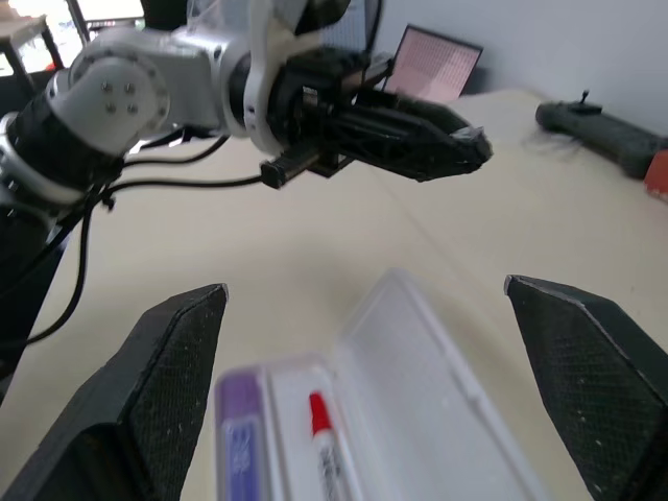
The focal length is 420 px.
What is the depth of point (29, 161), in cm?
23.1
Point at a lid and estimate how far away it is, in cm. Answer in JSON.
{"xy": [390, 357], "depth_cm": 26.4}
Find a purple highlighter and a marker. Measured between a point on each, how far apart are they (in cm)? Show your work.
Purple highlighter: at (240, 435), depth ≈ 27.3 cm
Marker: at (330, 469), depth ≈ 25.4 cm
Difference in the image plane ≈ 6.1 cm
Depth difference = 27.3 − 25.4 = 1.9 cm
Distance = √(difference in the image plane² + depth difference²) = √(6.1² + 1.9²) = 6.4 cm
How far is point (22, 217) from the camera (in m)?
0.244
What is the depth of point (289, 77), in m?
0.203
